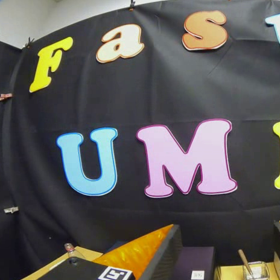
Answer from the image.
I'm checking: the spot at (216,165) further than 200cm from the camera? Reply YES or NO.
NO
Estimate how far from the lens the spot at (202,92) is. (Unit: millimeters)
Around 669mm.
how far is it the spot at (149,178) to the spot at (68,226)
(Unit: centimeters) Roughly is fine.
Looks like 57cm.
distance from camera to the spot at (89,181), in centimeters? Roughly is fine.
The spot at (89,181) sits about 82cm away.
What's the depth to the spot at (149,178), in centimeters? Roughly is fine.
73cm from the camera.
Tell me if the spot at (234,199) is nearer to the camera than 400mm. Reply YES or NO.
NO
